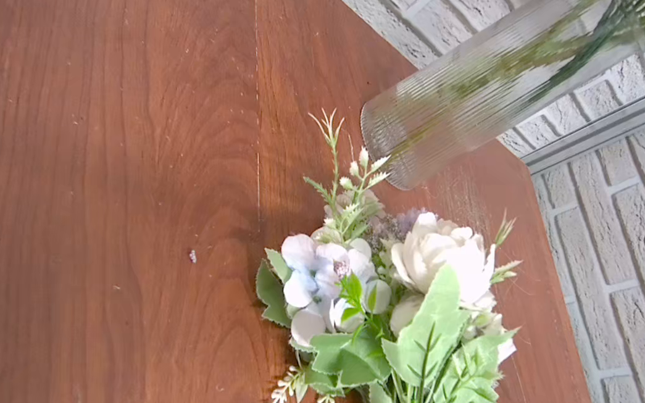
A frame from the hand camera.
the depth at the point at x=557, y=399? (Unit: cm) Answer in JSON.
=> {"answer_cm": 48.6}
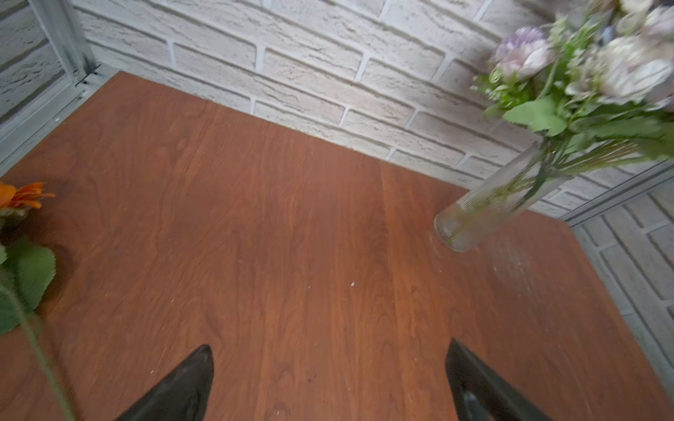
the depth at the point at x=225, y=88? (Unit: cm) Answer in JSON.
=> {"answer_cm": 45.9}
